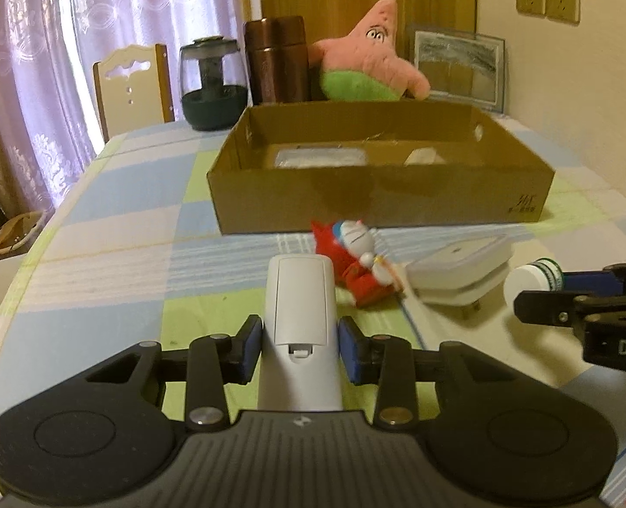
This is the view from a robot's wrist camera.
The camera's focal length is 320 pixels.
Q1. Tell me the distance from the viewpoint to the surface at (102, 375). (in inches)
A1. 2.9 in.

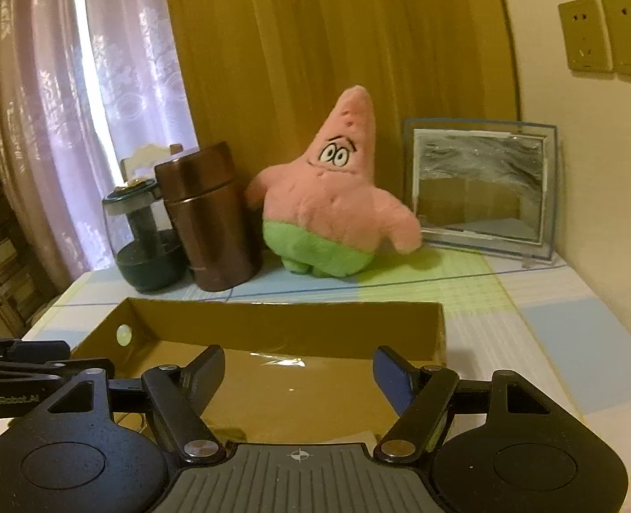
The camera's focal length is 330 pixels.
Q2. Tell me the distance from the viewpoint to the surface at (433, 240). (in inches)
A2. 17.6 in.

